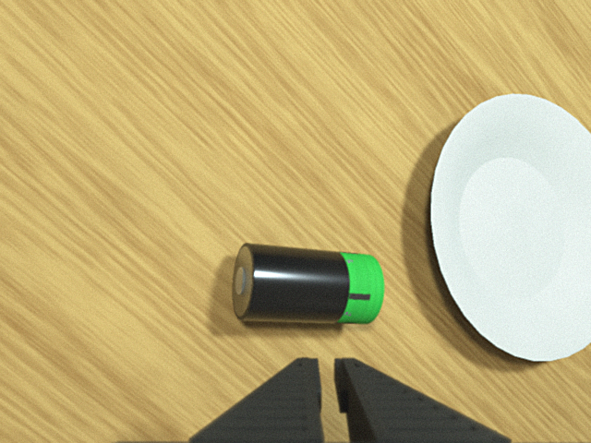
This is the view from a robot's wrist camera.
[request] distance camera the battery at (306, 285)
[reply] 7.6 inches.
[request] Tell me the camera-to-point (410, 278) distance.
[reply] 9.9 inches.
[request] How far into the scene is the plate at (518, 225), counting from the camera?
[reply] 11.1 inches.
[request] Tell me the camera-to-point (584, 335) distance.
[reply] 10.6 inches.
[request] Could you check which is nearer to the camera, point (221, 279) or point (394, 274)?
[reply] Point (221, 279).
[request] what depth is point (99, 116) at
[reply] 7.9 inches.
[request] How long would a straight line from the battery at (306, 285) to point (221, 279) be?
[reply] 1.7 inches.
